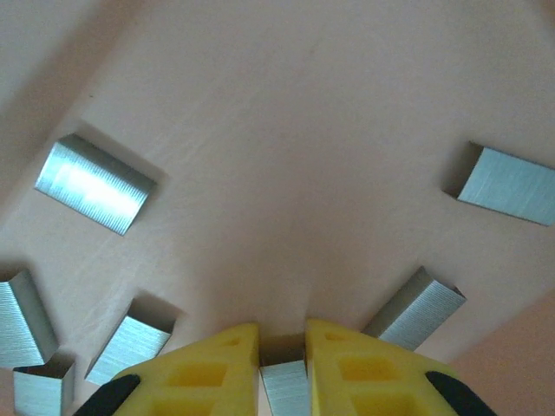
Input: Which is farther away in this picture, the spot at (87, 24) or the spot at (46, 320)?
Output: the spot at (46, 320)
Input: Is distance camera to the spot at (462, 35) smaller than 1.3 inches?
Output: no
Input: depth from camera for the salmon-pink tray at (286, 130)
Output: 2.8 inches
Input: Distance, the spot at (78, 202) to the salmon-pink tray at (286, 130)?
Output: 1.8 inches
Input: How far would I have to move to get from the spot at (25, 267) to the spot at (46, 320) in a straight line?
Output: 0.6 inches
Input: Camera distance of the spot at (270, 155)?
Output: 2.9 inches
Input: distance the spot at (382, 178) and the spot at (87, 24)
Output: 2.6 inches
